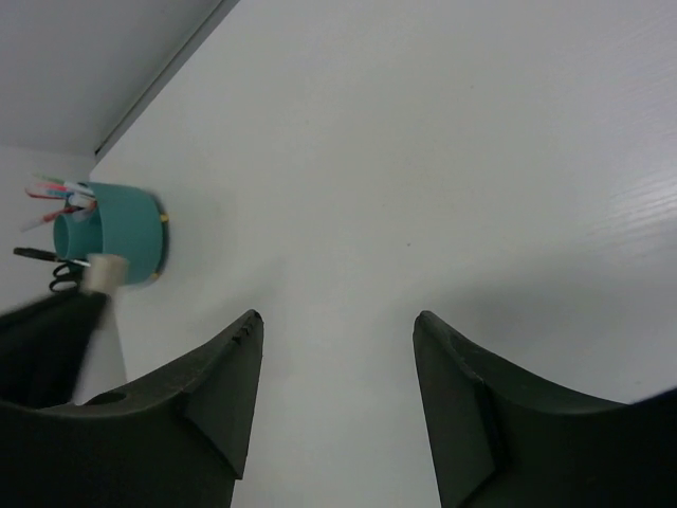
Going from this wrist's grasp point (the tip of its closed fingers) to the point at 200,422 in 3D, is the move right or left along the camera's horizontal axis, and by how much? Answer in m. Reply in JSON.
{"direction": "left", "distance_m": 0.027}

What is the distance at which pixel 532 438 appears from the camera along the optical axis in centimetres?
5.8

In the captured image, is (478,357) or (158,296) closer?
(478,357)

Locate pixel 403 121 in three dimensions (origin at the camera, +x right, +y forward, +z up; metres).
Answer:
(0.051, 0.354, 0.116)

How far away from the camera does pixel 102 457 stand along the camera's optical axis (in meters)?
0.05

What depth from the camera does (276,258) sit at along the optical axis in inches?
18.09

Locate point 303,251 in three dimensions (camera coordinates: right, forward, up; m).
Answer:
(-0.042, 0.434, 0.006)

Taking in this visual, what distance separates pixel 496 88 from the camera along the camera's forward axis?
0.999ft

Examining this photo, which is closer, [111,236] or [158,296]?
[111,236]

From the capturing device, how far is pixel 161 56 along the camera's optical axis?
0.63 m

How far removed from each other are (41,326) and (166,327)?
1.232 feet

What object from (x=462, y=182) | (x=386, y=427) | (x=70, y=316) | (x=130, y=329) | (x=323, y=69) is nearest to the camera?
(x=70, y=316)

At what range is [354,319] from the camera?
15.59 inches

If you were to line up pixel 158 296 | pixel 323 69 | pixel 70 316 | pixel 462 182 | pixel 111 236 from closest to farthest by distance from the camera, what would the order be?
pixel 70 316 < pixel 462 182 < pixel 323 69 < pixel 111 236 < pixel 158 296

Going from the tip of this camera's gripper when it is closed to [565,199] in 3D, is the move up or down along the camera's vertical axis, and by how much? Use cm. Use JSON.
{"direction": "up", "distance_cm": 6.2}

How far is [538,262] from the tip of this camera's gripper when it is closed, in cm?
20.1

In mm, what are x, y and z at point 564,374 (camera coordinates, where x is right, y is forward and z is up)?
(153, 285, -81)

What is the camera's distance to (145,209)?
569 mm

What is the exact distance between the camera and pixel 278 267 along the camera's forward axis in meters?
0.46

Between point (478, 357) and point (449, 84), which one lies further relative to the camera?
point (449, 84)

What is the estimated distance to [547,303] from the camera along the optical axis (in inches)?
11.42

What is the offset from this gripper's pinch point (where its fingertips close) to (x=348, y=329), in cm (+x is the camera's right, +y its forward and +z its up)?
(0.7, 25.3, -4.7)

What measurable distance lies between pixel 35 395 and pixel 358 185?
286 millimetres

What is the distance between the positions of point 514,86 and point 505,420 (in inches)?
11.43

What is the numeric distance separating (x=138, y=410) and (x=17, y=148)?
938 mm

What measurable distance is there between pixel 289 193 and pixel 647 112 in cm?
31.1

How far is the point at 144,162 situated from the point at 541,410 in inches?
27.03
